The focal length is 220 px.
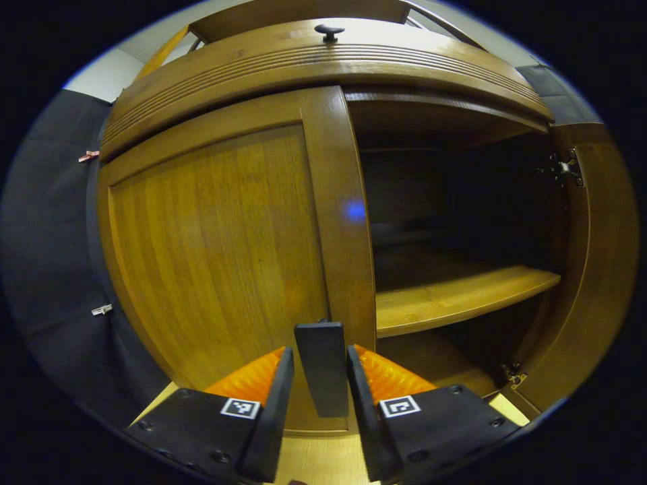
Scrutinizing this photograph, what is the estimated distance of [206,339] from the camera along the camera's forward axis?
0.157m

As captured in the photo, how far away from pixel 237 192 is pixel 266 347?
5.49 inches

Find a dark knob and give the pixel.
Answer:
(329, 30)

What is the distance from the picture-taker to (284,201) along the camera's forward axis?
0.132m

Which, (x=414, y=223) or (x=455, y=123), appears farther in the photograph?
(x=414, y=223)

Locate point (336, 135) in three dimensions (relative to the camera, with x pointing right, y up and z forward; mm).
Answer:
(9, 77, 121)

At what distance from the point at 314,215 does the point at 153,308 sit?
188mm

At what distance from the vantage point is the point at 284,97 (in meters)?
0.117

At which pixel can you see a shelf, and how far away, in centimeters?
(459,296), 20.2 centimeters

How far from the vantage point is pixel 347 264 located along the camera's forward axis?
136mm

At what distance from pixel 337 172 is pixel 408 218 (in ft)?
1.403

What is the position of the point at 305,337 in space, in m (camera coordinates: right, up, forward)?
(-0.010, -0.062, 0.112)

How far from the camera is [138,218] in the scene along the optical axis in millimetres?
137

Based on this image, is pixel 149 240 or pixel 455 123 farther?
pixel 455 123

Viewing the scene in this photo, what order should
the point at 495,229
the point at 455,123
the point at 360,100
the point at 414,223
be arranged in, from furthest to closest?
1. the point at 414,223
2. the point at 495,229
3. the point at 455,123
4. the point at 360,100

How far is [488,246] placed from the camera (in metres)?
0.325

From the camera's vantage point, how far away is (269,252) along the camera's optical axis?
13.8 centimetres

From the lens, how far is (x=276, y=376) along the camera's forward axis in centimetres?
9.0

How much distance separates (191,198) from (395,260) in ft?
1.140
